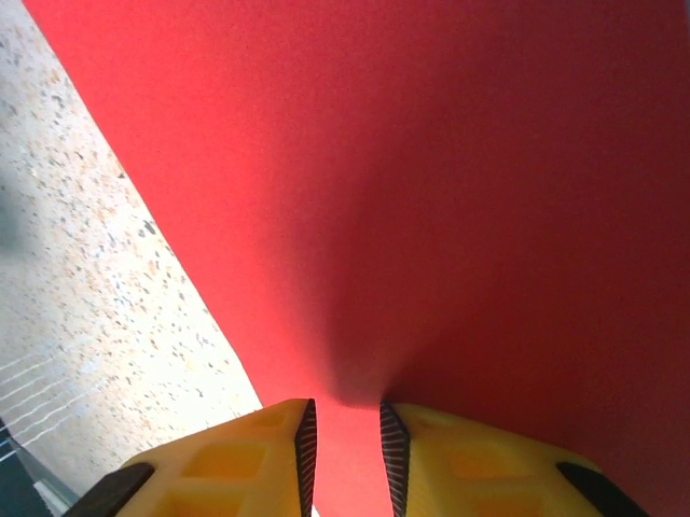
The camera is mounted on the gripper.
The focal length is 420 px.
What's the camera's distance to the surface at (x=168, y=274)? No need to be exact.
roughly 5 inches
Which of the two, the surface at (x=44, y=289) or the surface at (x=429, y=137), is further from the camera?
the surface at (x=44, y=289)
Depth to the surface at (x=85, y=223), please. No need to be exact.
roughly 6 inches
Say whether the surface at (x=159, y=469) sits closer to the lens than the surface at (x=271, y=158) does.
yep
For this image, determine the depth of the surface at (x=252, y=403). No need to be exact.
roughly 5 inches
Give an estimate of the distance between the surface at (x=252, y=403) and the surface at (x=85, y=223). No need to be exact.
roughly 3 inches
